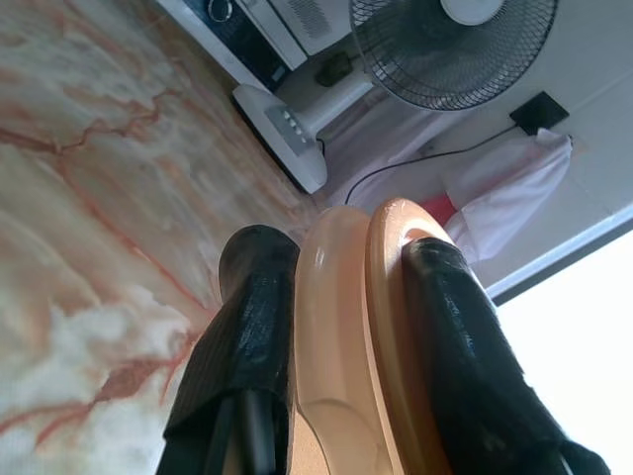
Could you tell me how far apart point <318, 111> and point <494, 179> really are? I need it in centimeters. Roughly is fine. 36 cm
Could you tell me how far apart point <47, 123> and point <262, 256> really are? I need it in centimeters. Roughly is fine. 23 cm
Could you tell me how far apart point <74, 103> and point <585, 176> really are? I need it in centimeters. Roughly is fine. 81 cm
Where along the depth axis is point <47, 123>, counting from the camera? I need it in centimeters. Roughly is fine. 24 cm
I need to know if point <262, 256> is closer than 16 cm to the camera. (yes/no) yes
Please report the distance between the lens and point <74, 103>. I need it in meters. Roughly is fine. 0.28 m
